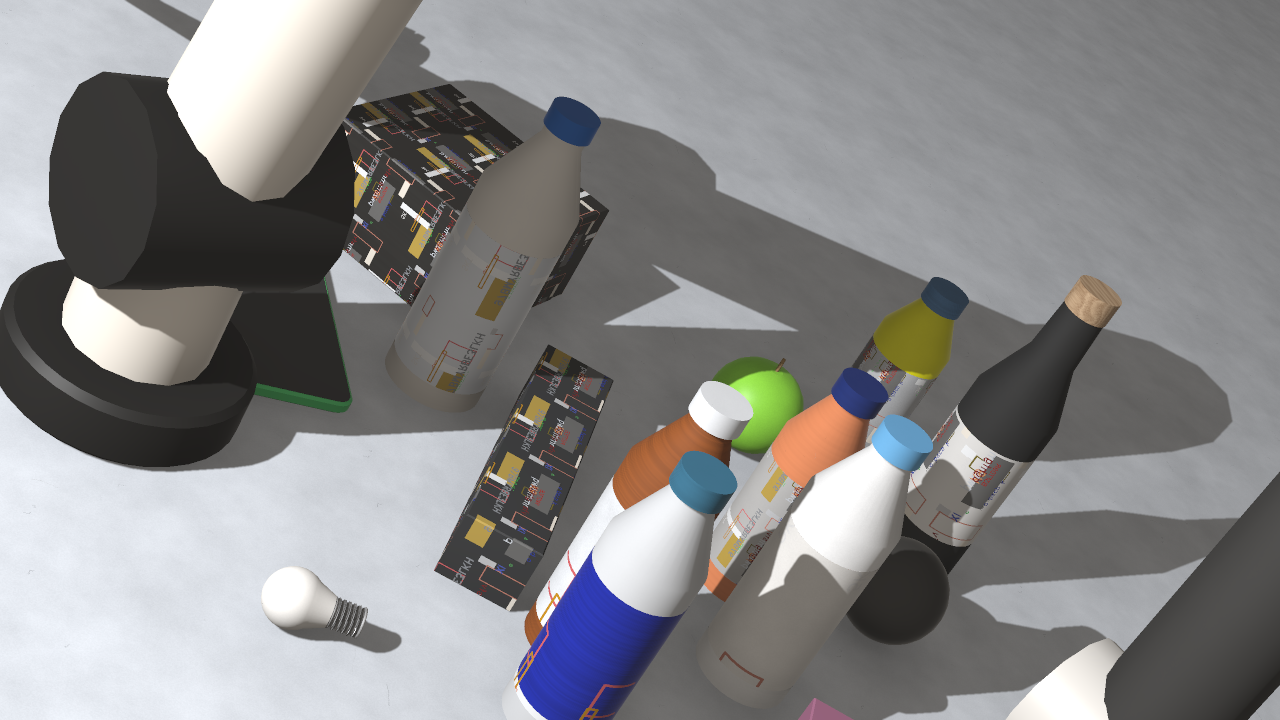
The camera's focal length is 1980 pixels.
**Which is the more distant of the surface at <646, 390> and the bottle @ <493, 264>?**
the surface at <646, 390>

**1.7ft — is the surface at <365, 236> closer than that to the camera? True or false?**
false

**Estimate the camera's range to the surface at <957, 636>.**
4.2ft

